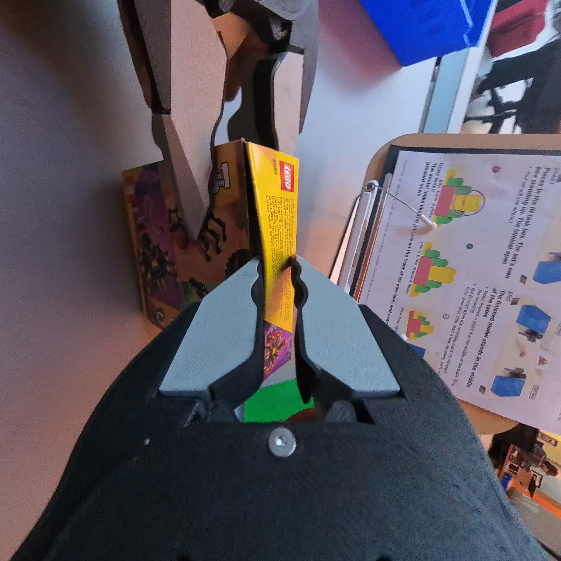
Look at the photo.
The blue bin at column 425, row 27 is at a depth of 31.4 cm.
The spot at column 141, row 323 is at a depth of 25.1 cm.
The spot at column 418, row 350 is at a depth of 30.1 cm.
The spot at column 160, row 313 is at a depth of 21.3 cm.
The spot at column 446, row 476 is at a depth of 4.5 cm.
